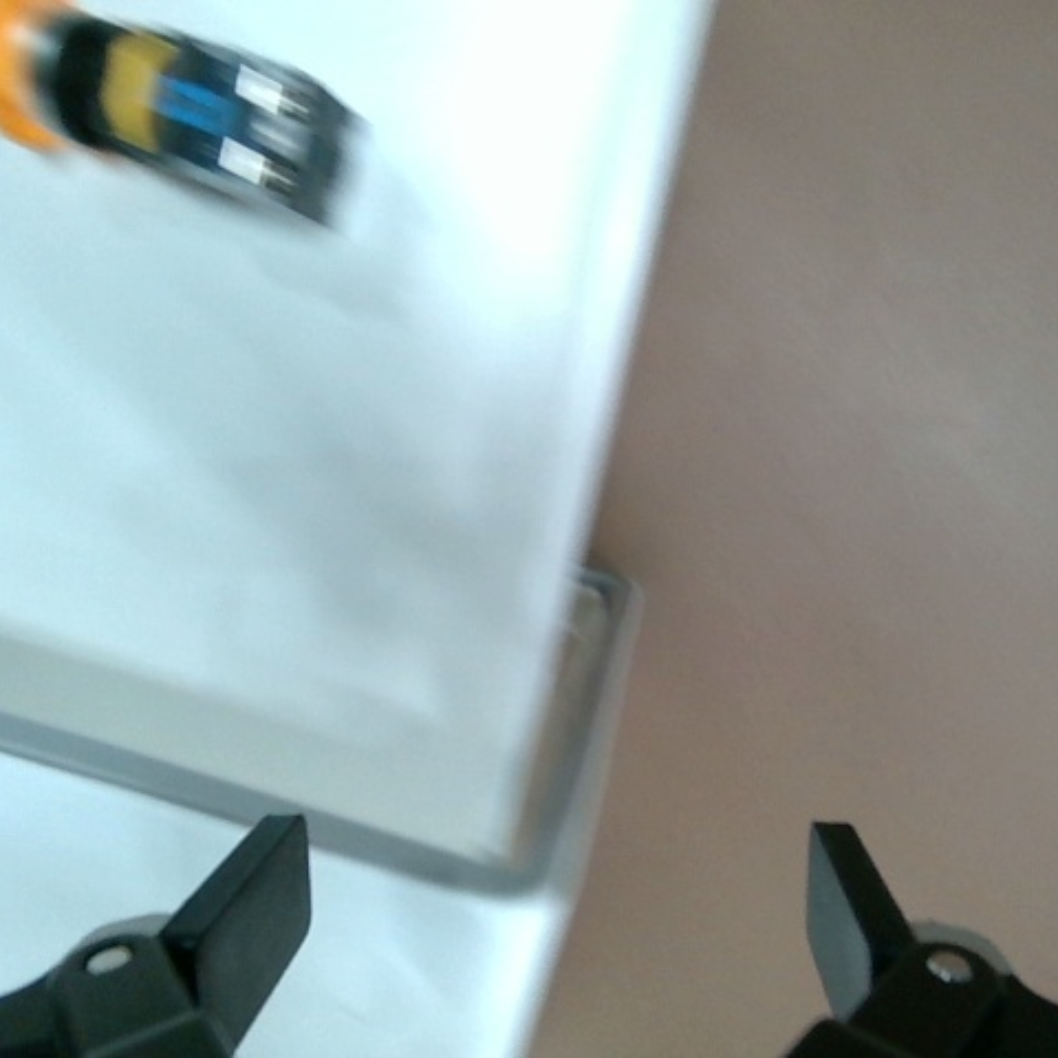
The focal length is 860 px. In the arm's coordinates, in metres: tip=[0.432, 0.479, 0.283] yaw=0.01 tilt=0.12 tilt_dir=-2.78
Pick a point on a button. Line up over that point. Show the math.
Button: at (157, 100)
Spot straight below the gripper: (659, 559)
Gap right in the picture ≈ -0.093 m
Gap up in the picture ≈ 0.151 m
Picture right, in the arm's axes = (cos(yaw), sin(yaw)) = (cos(0.01), sin(0.01)) = (1.000, 0.010)
Picture up, in the arm's axes = (-sin(yaw), cos(yaw)) = (-0.010, 1.000)
Move = gap right × picture right + gap up × picture up = -0.093 × (1.000, 0.010) + 0.151 × (-0.010, 1.000) = (-0.095, 0.150) m
New position = tip + move = (0.432, 0.479) + (-0.095, 0.150) = (0.337, 0.629) m
Distance to move = √((-0.095)² + 0.150²) = 0.178 m
Lined up to begin with (within 0.02 m)? 0.178 ≥ 0.02, so no
